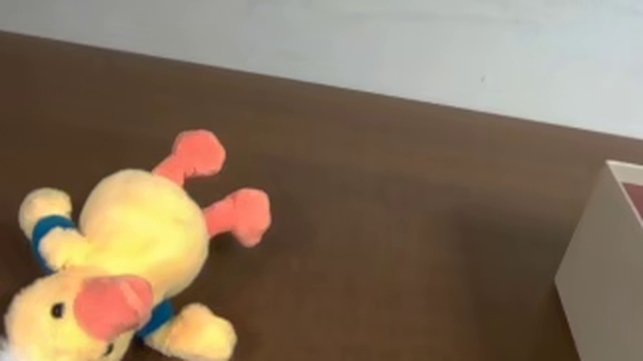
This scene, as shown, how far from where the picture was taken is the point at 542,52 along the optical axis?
1.961ft

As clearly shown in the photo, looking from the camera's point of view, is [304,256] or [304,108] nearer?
[304,256]

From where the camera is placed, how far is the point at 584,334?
0.34 metres

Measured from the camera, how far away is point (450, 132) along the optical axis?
577 mm

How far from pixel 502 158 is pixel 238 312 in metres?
0.29

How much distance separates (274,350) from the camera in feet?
1.07

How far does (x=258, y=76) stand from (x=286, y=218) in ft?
0.74

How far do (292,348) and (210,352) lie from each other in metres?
0.05

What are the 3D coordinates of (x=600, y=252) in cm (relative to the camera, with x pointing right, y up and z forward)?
(15.4, -4.0, 34.5)

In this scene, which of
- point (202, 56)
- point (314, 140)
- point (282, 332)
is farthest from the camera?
point (202, 56)

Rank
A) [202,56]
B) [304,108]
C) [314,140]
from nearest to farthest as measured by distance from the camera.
1. [314,140]
2. [304,108]
3. [202,56]

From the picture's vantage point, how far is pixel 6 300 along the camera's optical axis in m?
0.33

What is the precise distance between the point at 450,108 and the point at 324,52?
13.1 cm

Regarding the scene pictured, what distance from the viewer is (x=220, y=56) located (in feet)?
2.03

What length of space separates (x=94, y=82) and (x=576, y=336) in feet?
1.37

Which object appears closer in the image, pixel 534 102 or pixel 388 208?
pixel 388 208

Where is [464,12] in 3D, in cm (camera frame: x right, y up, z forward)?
(13.1, 15.3, 58.4)

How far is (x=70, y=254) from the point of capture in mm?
295

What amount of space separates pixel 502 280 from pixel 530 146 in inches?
8.38

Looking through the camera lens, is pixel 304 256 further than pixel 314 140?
No

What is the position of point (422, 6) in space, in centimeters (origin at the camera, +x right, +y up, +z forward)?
(9.2, 15.7, 58.4)

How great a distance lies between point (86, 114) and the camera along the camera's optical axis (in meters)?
0.50

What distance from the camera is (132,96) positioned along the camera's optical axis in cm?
53.8
